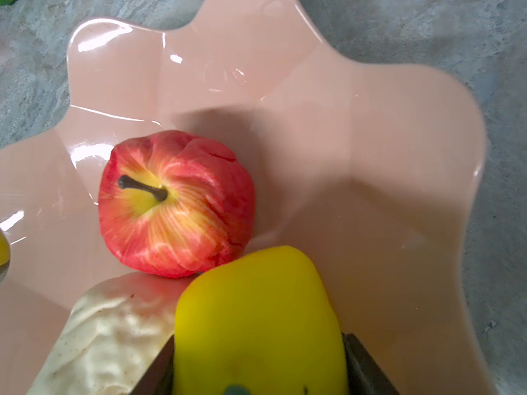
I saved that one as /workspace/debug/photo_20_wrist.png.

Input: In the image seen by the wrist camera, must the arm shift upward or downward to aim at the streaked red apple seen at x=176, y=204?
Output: Up.
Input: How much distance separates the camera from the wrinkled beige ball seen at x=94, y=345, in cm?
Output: 11.2cm.
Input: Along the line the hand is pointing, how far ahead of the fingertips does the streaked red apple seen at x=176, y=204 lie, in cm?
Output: 3.2cm.
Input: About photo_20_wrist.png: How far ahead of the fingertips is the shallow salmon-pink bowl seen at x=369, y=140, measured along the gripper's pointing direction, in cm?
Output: 3.7cm.
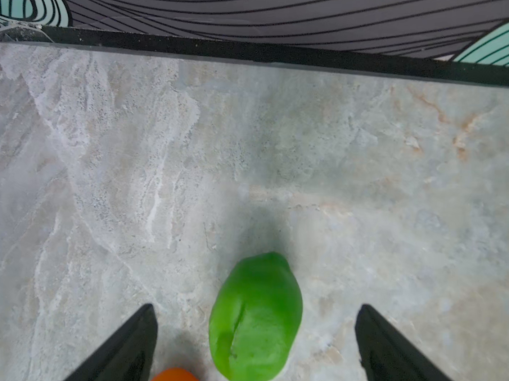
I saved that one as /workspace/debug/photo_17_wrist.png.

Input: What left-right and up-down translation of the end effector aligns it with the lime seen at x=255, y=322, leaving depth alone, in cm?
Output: Right by 0.1cm / down by 3.0cm.
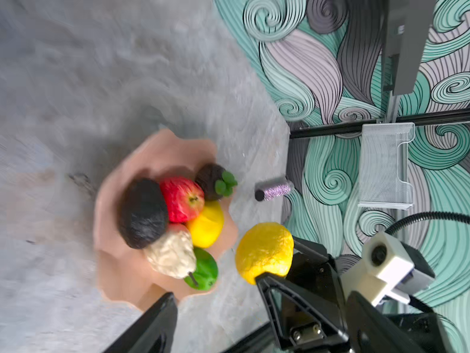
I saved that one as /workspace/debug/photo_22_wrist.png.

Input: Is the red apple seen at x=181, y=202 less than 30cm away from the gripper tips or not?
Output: Yes.
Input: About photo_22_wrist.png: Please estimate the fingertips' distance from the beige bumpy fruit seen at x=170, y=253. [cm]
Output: 21.4cm.
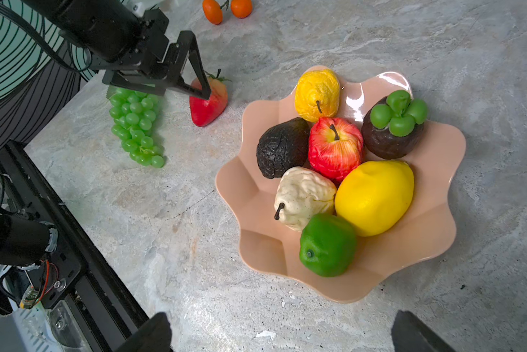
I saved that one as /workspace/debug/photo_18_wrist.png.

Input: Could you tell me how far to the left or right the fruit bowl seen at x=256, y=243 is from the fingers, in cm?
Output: Left by 2.2cm.
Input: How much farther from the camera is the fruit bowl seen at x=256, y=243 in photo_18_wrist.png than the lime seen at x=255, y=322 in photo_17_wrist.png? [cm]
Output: 13.5cm.
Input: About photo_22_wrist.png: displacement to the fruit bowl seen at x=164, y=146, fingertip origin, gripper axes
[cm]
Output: Left by 13.4cm / up by 0.5cm / forward by 22.0cm.
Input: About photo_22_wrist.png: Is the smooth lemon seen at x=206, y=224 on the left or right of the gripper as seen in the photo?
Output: Left.
